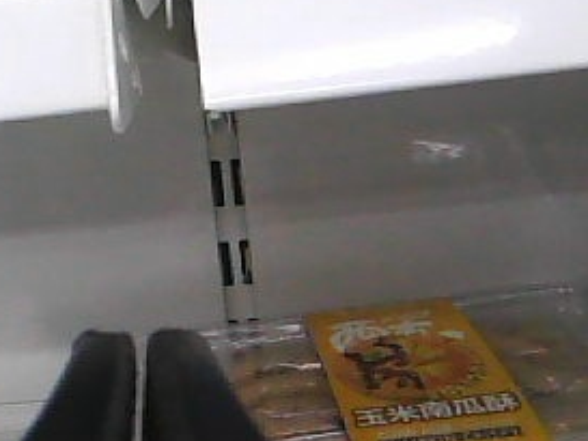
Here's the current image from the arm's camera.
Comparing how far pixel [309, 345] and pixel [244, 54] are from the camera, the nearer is pixel [244, 54].
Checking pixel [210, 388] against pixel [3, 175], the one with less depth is pixel [210, 388].
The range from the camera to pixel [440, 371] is forty-seven centimetres.
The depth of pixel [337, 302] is sixty-two centimetres.
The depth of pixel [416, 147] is fifty-nine centimetres.
